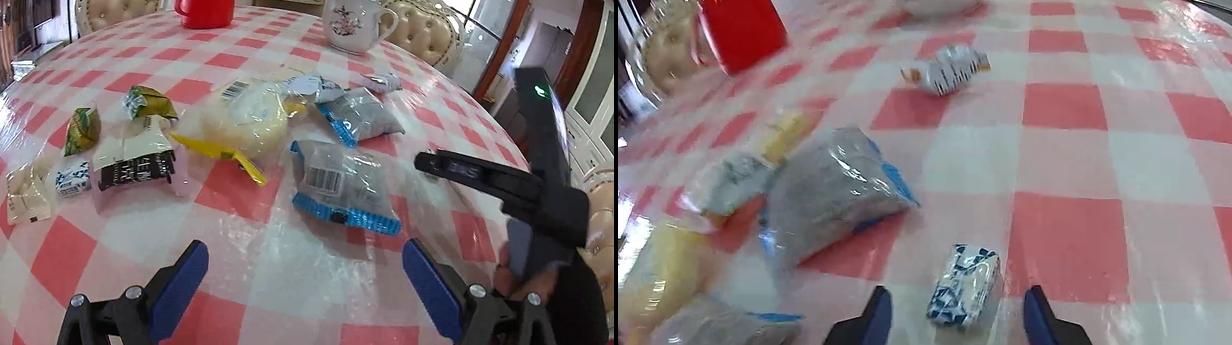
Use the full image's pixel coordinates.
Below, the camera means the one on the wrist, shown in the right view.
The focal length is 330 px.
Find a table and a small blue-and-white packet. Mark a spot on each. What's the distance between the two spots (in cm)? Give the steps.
Table: at (1170, 178), depth ≈ 15.5 cm
Small blue-and-white packet: at (965, 291), depth ≈ 12.2 cm
Gap in the image plane ≈ 12.5 cm
Depth gap = 15.5 - 12.2 = 3.3 cm
Distance = √(gap in the image plane² + depth gap²) = √(12.5² + 3.3²) = 12.9 cm
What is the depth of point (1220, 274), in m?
0.115
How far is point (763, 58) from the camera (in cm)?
44.3
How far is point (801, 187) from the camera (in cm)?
15.5
